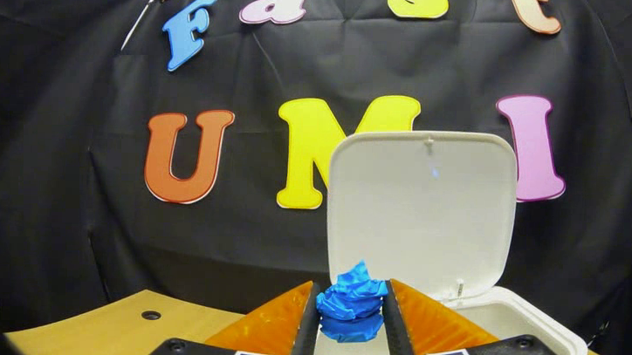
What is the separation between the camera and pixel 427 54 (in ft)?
2.030

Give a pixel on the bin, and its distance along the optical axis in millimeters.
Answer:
(543, 333), 124 millimeters

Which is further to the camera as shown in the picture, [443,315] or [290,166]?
[290,166]

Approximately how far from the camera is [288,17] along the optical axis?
0.688m

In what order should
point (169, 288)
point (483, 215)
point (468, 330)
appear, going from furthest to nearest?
point (169, 288) → point (483, 215) → point (468, 330)

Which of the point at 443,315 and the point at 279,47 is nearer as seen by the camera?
the point at 443,315

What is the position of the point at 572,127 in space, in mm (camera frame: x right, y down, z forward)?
(648, -140, 477)

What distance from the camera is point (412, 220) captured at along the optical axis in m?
0.248

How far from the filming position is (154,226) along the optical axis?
0.651m

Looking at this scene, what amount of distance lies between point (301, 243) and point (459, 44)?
27.82 inches

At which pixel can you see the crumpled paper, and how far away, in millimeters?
[350,303], 119 millimeters

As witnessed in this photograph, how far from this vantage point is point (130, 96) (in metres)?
0.728

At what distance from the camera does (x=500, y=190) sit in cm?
23.0

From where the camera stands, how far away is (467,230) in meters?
0.240

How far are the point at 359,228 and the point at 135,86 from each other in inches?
35.04

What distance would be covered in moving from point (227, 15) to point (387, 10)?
51.1 centimetres

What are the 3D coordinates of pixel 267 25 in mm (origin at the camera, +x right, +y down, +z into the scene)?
(-159, -499, 699)

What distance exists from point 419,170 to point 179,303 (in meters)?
0.724

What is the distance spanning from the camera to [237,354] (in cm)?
6.7
